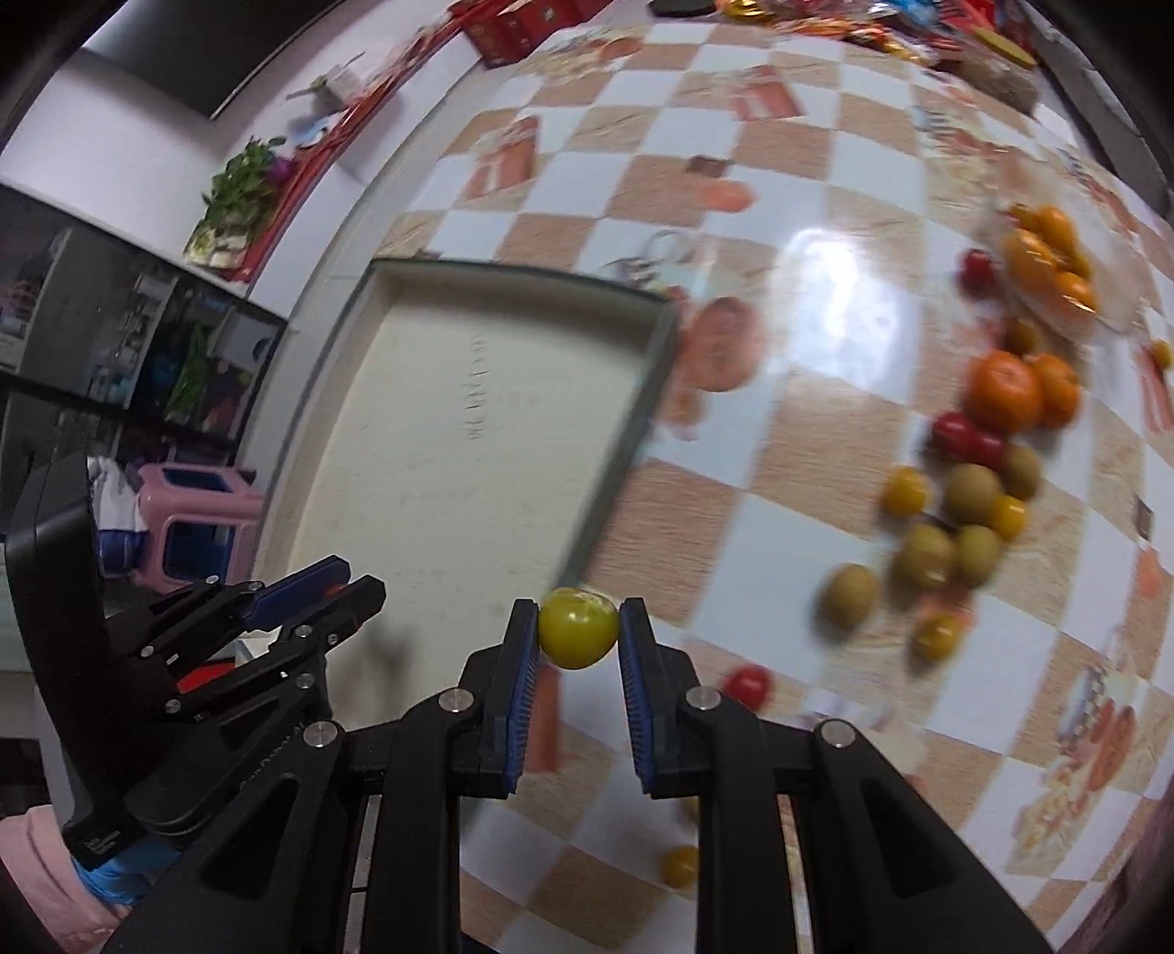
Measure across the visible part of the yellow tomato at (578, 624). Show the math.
Actual span: about 2.2 cm
Endpoints: (578, 588), (578, 669)
Apparent span = 669 - 588 = 81 px
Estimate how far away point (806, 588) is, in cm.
17.1
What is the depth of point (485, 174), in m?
0.276
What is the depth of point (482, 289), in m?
0.245
